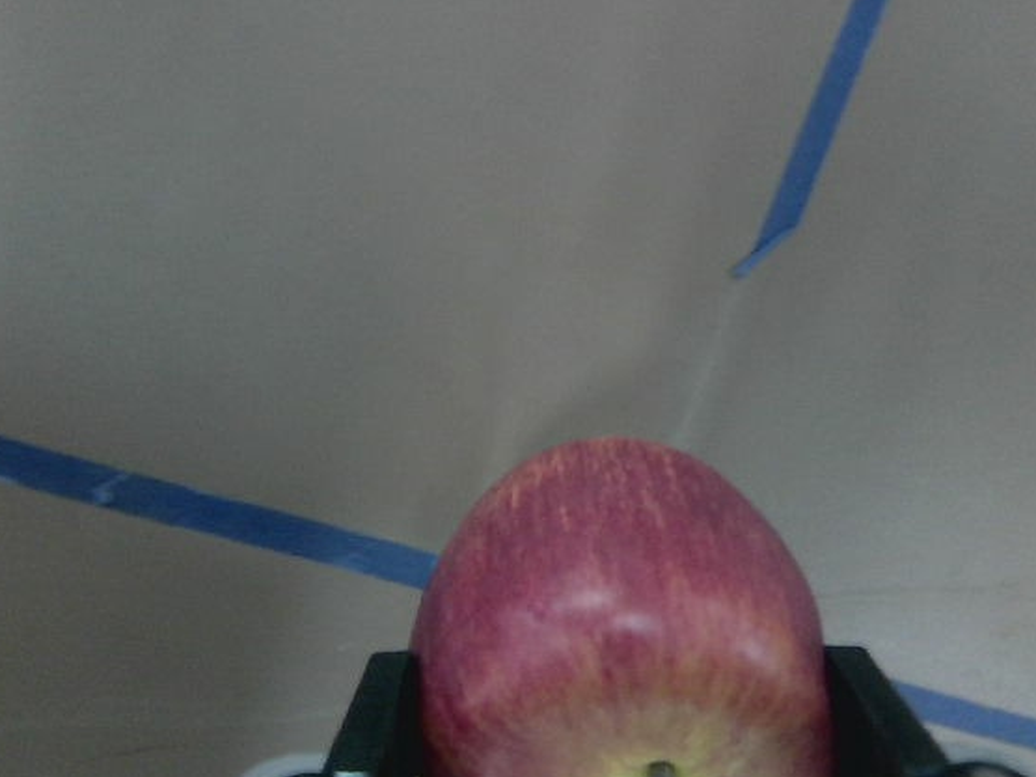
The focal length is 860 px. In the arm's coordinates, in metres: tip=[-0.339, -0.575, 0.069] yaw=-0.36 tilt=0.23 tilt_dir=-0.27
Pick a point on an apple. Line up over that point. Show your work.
Apple: at (619, 645)
Where the gripper would land: (614, 683)
Gap right in the image ~ -0.007 m
Gap up in the image ~ 0.019 m
Image right, in the arm's axes = (cos(yaw), sin(yaw)) = (cos(-0.36), sin(-0.36)) = (0.936, -0.352)
Image up, in the arm's axes = (-sin(yaw), cos(yaw)) = (0.352, 0.936)
Move = gap right * image right + gap up * image up = -0.007 * (0.936, -0.352) + 0.019 * (0.352, 0.936) = (0.000, 0.020) m
Goal = tip + move = (-0.339, -0.575) + (0.000, 0.020) = (-0.339, -0.555) m
Length of the move = sqrt(0.000**2 + 0.020**2) = 0.02000 m
Lined up already (within 0.02 m)? 0.02000 >= 0.02, so no
